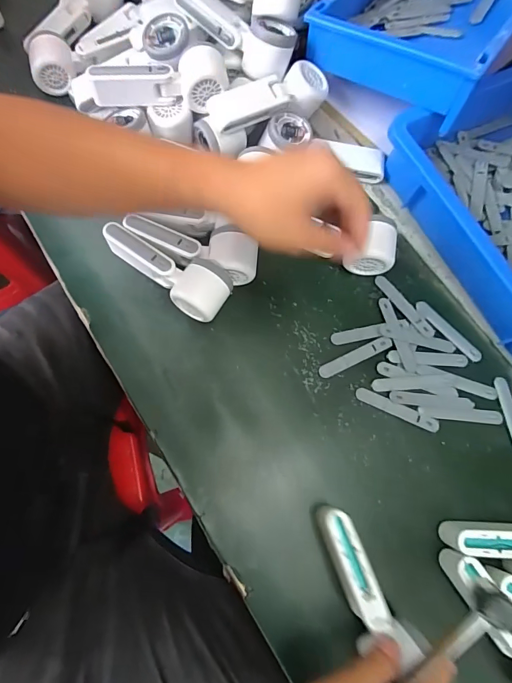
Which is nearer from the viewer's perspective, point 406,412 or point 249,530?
point 249,530

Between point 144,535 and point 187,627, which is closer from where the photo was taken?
point 187,627

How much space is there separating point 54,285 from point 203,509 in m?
0.409

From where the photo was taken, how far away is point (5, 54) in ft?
1.859

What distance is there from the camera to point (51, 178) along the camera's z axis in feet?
1.039

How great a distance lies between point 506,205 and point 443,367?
0.246 m

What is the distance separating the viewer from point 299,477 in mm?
433

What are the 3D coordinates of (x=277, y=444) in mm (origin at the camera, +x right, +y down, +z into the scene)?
(19, 117, 439)

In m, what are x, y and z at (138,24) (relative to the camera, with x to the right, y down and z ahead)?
(-0.173, -0.453, 0.527)

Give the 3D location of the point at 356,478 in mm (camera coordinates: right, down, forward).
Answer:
(107, 153, 439)

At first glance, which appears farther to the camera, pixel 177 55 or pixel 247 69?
pixel 247 69

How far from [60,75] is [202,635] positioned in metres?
0.748

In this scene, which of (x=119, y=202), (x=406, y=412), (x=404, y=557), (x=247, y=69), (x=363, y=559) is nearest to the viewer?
(x=119, y=202)

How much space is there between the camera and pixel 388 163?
1.787ft

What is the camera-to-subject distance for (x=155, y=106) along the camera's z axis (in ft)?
1.574

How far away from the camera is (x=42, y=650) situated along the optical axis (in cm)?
35.5

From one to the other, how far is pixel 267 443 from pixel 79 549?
24.1 cm

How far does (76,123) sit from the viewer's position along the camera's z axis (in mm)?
304

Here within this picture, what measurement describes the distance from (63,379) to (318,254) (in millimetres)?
367

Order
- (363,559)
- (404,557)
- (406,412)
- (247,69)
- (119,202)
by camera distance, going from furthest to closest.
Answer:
(247,69), (406,412), (404,557), (363,559), (119,202)

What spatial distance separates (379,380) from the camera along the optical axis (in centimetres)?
47.0

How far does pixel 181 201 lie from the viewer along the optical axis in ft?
1.087

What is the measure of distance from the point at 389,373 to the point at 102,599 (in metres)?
0.416
